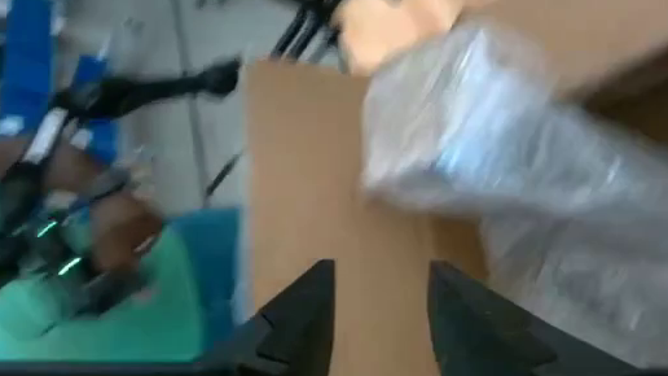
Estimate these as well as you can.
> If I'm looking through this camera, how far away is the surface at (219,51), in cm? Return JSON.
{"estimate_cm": 292.1}
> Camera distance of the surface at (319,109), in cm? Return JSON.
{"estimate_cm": 32.1}
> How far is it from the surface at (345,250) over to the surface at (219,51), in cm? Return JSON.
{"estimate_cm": 291.7}
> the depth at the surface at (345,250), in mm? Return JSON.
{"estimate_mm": 290}
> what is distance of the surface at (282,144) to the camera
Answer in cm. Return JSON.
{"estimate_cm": 29.9}
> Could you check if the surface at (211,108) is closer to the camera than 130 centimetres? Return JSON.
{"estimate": false}
